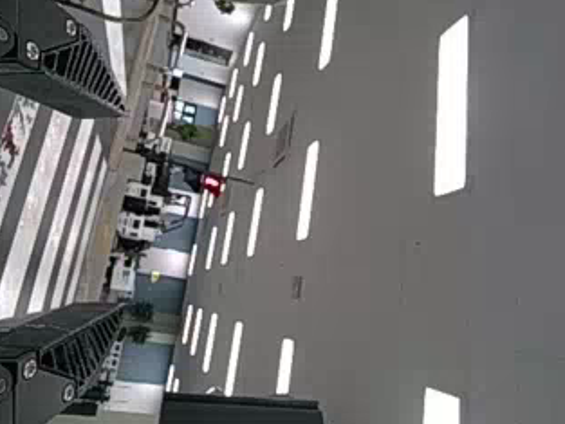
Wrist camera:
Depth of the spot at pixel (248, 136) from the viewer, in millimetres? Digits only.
9241
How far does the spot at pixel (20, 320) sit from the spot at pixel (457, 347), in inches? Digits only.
135.8
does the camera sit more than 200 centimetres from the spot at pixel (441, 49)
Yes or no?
Yes
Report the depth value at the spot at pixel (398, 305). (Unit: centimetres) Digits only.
276.4
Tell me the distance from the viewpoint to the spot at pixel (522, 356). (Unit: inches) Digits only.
72.3
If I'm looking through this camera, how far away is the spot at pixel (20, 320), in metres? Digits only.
3.300
